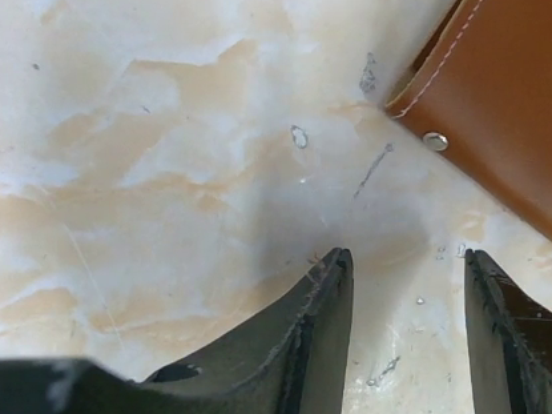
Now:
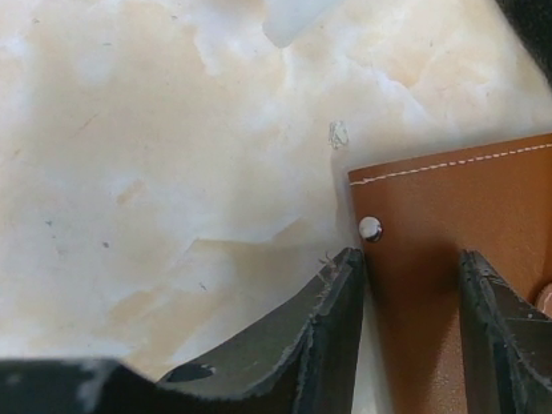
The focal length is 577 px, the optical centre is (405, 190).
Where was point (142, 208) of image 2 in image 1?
[70, 28]
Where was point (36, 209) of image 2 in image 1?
out of view
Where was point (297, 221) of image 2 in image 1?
[240, 42]
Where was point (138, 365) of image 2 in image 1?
[87, 188]
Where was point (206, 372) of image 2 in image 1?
on the gripper
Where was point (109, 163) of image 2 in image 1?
out of view
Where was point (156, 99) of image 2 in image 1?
out of view
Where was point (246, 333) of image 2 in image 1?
on the gripper
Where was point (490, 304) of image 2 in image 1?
on the gripper
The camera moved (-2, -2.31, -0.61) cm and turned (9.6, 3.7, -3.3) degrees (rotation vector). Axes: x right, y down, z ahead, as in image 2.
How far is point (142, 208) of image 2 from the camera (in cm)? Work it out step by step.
In image 1: (70, 28)
Lens distortion: small
Corrected for the turn = (70, 28) rotated by (-9.6, -3.7, 3.3) degrees = (39, 104)
Shift in y = 104 − 208 = -104 px
Pixels from centre = 104 − 190 = -86 px
Depth = (focal length × move down − pixels from centre × move ahead) ÷ shift = (577 × (-2.31) − (-86) × (-0.61)) ÷ (-104) = (-1332.87 − 52.46) ÷ (-104) = -1385.33 ÷ (-104) = 13.3 cm
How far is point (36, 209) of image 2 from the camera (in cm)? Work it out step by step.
In image 1: out of view, so can't triangulate
Estimated depth ≈ 12.1 cm
